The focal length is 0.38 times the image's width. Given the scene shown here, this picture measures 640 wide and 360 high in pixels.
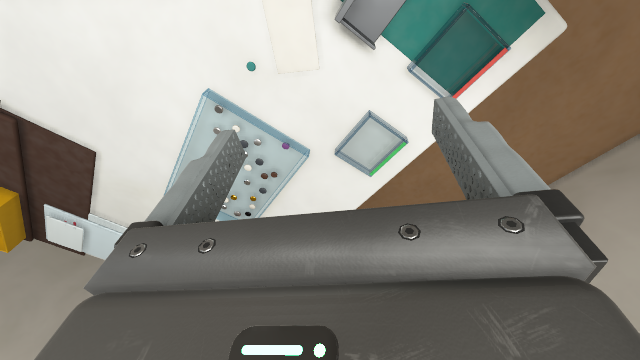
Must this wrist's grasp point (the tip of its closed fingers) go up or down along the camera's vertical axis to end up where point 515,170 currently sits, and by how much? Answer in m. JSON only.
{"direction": "down", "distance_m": 0.025}

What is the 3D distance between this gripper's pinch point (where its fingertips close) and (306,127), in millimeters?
717

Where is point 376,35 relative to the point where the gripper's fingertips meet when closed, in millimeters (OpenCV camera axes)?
(136, -336, 509)

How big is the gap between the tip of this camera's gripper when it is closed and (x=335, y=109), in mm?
681

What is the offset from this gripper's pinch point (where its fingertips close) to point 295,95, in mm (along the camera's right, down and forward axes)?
(-80, -225, 635)

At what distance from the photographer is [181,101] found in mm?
828

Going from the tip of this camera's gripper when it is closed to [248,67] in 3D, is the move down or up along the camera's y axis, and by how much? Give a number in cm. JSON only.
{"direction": "up", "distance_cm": 28.9}

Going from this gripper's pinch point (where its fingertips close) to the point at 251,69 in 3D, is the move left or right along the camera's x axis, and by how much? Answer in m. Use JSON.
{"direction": "left", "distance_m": 0.200}

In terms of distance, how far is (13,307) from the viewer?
5.550 feet

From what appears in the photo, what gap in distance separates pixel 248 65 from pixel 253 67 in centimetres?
1.4

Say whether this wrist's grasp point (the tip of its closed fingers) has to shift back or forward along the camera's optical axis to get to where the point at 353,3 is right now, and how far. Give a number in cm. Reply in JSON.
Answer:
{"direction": "forward", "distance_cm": 47.0}

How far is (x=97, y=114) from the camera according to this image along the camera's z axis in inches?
34.79

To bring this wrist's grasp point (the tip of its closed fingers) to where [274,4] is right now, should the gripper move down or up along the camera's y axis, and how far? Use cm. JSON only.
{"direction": "up", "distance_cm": 39.9}

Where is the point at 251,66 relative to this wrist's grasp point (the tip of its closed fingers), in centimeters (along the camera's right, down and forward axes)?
(-19.9, -29.1, 58.4)

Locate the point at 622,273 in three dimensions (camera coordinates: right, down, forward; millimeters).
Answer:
(1508, 466, 1302)

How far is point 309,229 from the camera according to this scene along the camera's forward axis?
6.5 cm

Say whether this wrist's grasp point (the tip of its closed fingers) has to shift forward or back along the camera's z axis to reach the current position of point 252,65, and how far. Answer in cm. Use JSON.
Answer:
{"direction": "forward", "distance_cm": 58.2}

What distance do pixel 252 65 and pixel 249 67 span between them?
0.036ft

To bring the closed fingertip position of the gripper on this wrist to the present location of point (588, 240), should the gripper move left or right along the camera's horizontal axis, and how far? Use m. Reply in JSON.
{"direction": "right", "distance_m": 0.058}

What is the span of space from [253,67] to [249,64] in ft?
0.042
